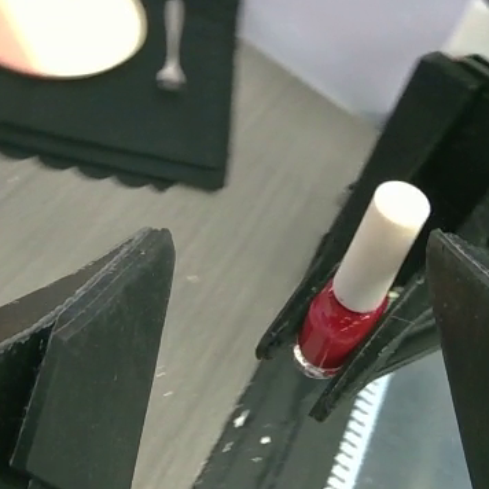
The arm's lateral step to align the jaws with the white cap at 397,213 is 2.5 centimetres to the right.
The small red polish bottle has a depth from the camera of 16.2 centimetres.
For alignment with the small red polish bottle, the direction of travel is right.
